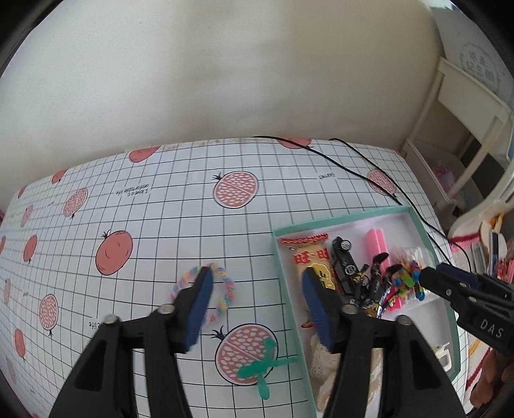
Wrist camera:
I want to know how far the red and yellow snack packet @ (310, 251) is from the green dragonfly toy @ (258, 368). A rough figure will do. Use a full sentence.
The 3D distance between the red and yellow snack packet @ (310, 251) and the green dragonfly toy @ (258, 368) comes to 134 mm.
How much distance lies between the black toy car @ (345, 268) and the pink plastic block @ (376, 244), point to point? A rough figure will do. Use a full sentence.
From the black toy car @ (345, 268) to the pink plastic block @ (376, 244) it is 63 mm.
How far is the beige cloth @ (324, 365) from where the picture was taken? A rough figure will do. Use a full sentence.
The distance from the camera to the beige cloth @ (324, 365) is 135 mm.
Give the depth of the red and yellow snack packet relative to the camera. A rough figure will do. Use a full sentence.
From the viewpoint of this photo, the red and yellow snack packet is 200 mm away.
